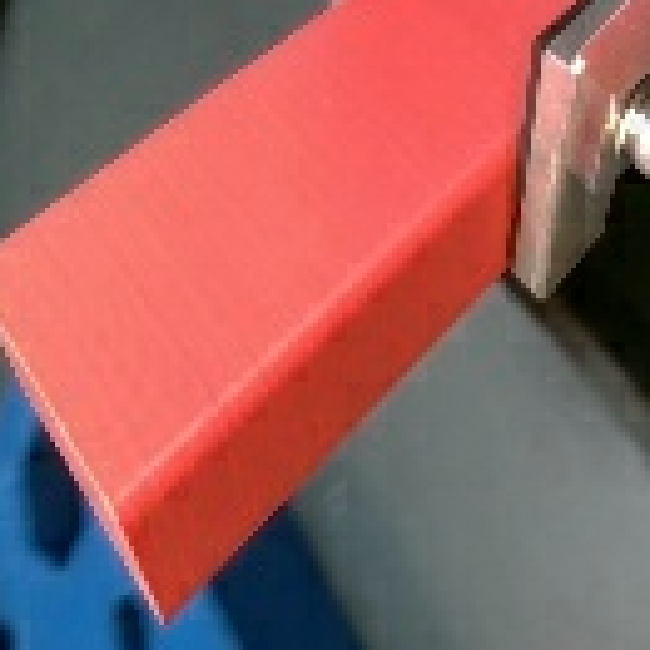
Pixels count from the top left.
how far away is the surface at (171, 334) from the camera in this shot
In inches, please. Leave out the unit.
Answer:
4.3
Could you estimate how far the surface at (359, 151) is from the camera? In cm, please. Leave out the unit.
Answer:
12.4
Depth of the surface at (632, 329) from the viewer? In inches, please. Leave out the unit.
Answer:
7.2
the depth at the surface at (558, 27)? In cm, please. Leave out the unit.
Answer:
11.1
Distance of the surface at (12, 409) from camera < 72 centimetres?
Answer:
yes
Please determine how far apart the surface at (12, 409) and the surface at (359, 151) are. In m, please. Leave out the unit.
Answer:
0.232
